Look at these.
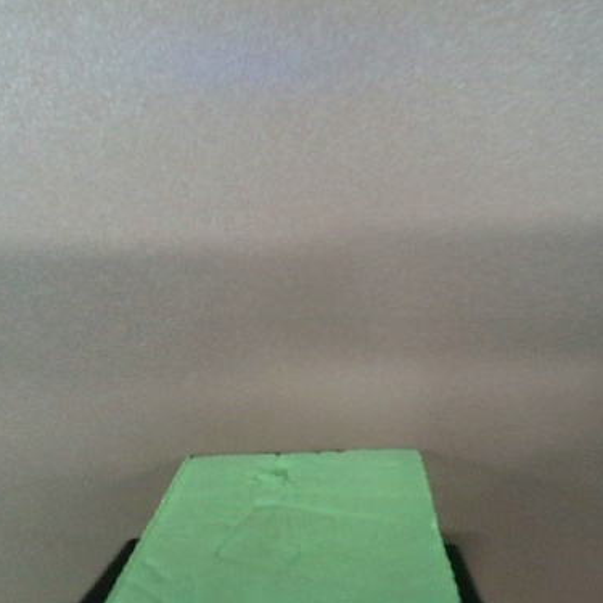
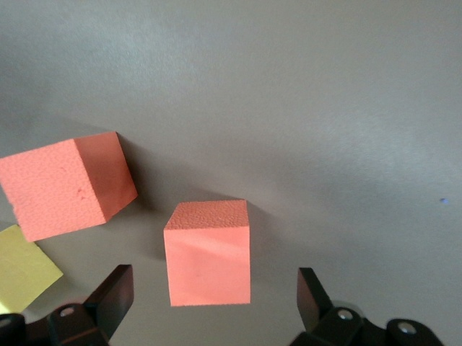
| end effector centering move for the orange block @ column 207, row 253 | 0.8 centimeters left, then 0.5 centimeters up |
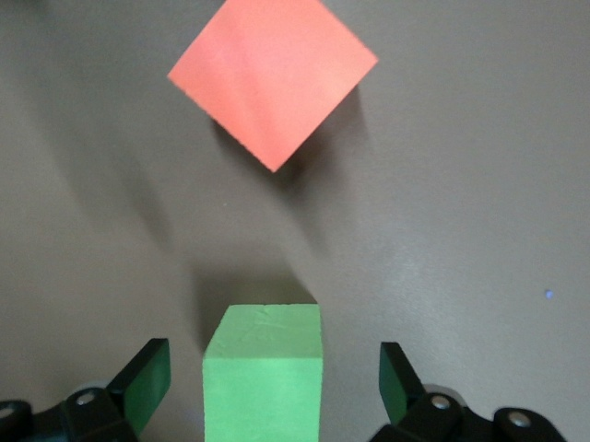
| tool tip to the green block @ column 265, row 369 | 1.2 centimeters |
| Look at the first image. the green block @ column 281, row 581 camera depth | 11.0 centimeters |
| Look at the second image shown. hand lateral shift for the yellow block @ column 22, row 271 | 16.9 centimeters left |
